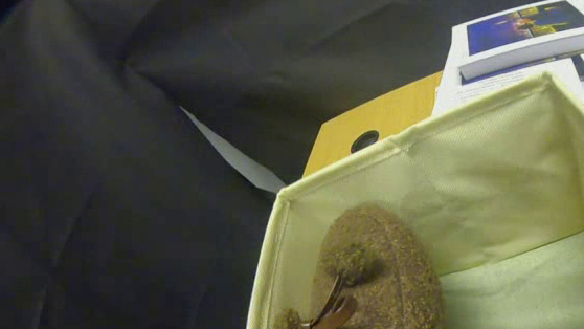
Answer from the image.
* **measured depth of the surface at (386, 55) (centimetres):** 63
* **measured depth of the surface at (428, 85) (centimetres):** 55
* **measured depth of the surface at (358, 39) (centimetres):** 63
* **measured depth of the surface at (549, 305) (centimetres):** 16
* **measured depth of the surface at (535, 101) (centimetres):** 13
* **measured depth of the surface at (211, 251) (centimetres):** 79
